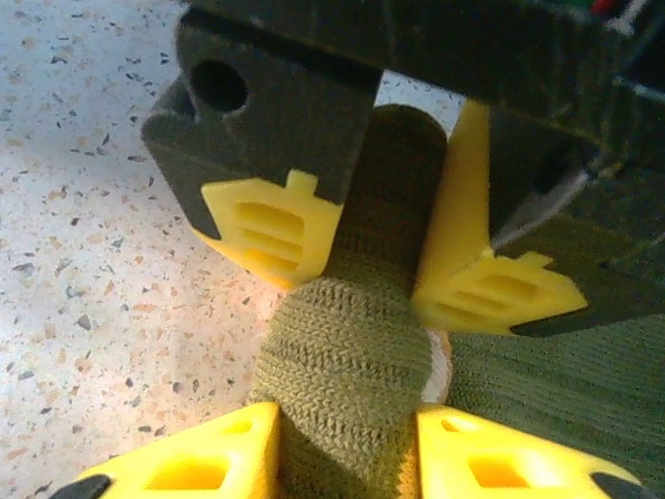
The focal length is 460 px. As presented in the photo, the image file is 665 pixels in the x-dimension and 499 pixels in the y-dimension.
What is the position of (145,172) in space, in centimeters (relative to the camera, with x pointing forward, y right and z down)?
(12.4, -5.0, -2.0)

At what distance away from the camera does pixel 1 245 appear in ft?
0.355

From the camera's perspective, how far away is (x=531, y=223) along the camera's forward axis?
46mm

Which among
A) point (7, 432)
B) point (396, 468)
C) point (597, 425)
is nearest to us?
point (396, 468)

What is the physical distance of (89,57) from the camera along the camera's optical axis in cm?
13.0

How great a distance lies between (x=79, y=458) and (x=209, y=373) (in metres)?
0.032

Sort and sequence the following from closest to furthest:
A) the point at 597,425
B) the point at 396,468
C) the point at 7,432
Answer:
1. the point at 396,468
2. the point at 7,432
3. the point at 597,425

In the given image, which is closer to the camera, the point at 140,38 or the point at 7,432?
the point at 7,432

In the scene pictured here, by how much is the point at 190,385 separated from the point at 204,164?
0.072 meters

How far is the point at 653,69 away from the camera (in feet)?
0.107

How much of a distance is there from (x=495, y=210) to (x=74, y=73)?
0.404 feet

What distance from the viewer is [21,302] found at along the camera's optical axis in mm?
105

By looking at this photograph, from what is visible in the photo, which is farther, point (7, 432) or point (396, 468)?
point (7, 432)

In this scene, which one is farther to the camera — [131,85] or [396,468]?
[131,85]

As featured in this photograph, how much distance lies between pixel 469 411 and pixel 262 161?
3.76 inches

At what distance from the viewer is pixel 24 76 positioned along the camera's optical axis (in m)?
0.123

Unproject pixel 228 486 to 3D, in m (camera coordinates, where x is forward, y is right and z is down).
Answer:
(0.061, -0.014, 0.032)

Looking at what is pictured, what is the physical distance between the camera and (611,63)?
3.1 cm

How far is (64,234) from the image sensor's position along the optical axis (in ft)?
0.370

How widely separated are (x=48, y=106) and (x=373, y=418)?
11.4 cm

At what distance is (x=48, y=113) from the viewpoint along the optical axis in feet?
0.399

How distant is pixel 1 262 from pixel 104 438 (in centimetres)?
4.7

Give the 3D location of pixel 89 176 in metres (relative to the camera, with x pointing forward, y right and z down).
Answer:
(0.119, -0.062, -0.019)
